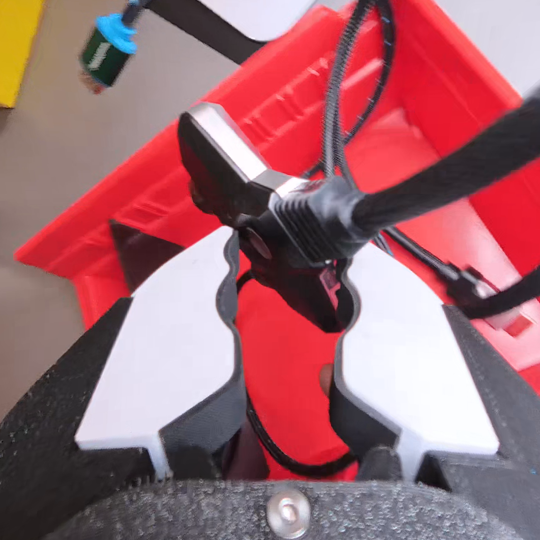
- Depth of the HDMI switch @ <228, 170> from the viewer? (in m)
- Somewhere near 0.120 m.
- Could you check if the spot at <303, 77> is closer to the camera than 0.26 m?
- Yes.
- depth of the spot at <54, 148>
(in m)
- It's about 0.424 m away.
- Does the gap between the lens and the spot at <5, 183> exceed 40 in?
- No.
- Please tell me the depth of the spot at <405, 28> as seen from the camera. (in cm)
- Approximately 17.1 cm.
